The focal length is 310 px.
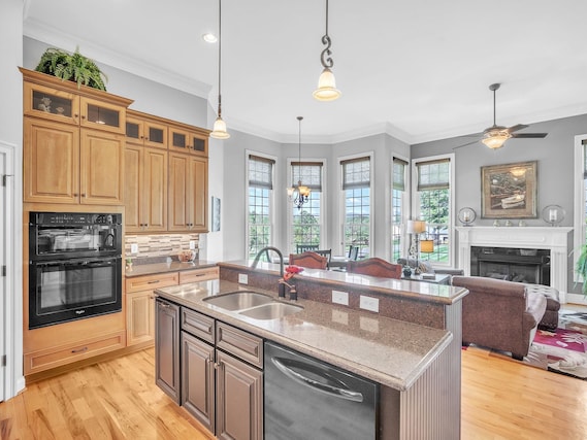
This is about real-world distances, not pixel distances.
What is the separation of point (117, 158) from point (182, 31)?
1.53m

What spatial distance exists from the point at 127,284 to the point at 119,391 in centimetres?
107

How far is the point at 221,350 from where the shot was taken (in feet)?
6.40

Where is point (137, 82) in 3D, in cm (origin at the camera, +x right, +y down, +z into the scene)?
(-200, -177, 409)

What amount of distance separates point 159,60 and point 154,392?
3746 mm

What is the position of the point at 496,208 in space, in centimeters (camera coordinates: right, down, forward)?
(410, -23, 617)

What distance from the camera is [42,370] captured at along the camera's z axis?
2937 millimetres

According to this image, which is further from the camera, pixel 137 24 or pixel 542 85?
pixel 542 85

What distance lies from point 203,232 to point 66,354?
79.8 inches

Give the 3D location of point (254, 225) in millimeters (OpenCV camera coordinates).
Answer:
(-838, 112, 6765)

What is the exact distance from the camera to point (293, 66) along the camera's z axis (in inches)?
164

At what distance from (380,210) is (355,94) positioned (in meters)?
2.52

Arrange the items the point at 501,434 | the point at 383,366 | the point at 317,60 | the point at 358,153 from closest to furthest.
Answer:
1. the point at 383,366
2. the point at 501,434
3. the point at 317,60
4. the point at 358,153

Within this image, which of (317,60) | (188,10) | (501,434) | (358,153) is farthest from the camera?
(358,153)

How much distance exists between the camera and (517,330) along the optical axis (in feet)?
10.6

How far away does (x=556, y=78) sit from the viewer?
14.4 feet

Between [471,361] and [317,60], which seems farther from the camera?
[317,60]

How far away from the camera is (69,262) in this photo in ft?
10.0

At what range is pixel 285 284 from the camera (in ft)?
7.49

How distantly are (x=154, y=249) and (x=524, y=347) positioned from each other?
4.52m

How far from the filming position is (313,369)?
1.42 metres

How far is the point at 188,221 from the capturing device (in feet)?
14.1

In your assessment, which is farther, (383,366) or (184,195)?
(184,195)
